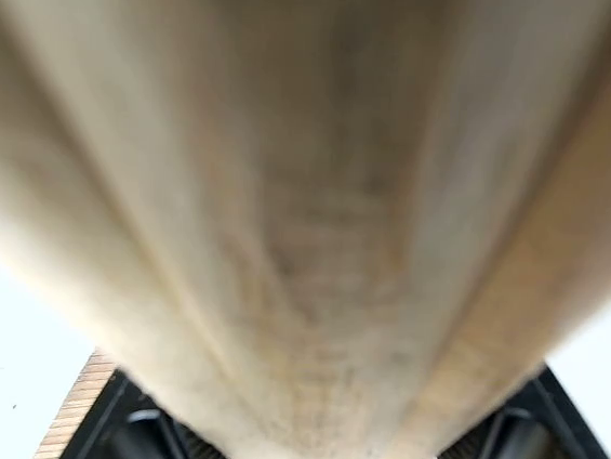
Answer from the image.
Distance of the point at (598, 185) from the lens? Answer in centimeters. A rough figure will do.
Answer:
Maybe 6 cm.
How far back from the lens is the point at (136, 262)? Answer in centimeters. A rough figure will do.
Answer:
Approximately 7 cm.
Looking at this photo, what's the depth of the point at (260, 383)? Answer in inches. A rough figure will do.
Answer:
2 in from the camera.
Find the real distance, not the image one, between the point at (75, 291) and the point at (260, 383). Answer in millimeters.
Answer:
Roughly 53 mm in a straight line.
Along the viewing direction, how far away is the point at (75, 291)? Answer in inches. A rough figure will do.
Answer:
That's 3 in.
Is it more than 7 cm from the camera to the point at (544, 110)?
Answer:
no
